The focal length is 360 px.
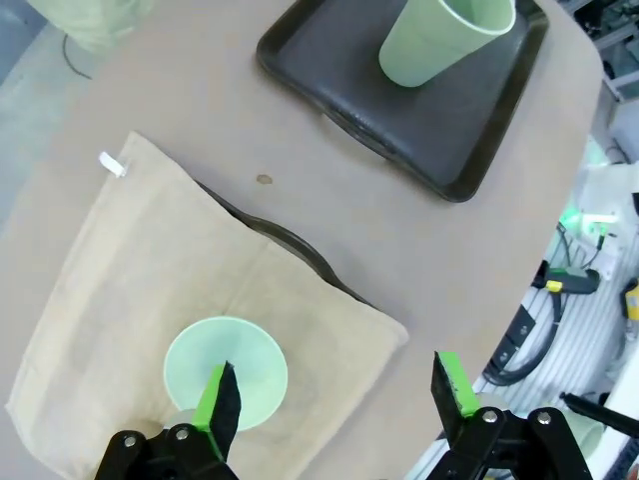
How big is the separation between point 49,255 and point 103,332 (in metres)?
0.107

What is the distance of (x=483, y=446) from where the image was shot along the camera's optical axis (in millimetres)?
78

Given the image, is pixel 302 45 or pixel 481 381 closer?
pixel 302 45

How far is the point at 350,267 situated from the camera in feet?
1.260

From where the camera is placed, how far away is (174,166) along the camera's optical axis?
325 millimetres

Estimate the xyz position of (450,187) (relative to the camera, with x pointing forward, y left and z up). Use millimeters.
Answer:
(394, -153, 67)

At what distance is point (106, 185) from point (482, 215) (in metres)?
0.433

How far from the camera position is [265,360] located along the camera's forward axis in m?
0.314

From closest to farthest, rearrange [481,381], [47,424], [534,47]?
[47,424], [534,47], [481,381]

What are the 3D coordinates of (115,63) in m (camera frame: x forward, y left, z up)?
(0.328, 0.228, 0.205)

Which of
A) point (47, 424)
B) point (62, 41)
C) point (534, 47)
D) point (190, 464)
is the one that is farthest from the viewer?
point (62, 41)

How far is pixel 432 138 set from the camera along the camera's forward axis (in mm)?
394

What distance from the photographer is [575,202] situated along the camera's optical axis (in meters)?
0.605

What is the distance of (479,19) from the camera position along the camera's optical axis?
0.916 feet

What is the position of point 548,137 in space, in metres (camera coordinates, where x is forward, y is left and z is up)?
(0.434, -0.333, 0.156)

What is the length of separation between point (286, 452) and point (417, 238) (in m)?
0.285

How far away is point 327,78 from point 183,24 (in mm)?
181

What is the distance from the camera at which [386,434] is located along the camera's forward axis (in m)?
0.398

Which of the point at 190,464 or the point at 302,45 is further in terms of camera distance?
the point at 302,45

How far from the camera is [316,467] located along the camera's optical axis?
1.259ft

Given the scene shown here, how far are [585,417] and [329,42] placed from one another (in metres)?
0.747

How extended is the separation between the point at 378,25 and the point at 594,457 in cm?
100.5
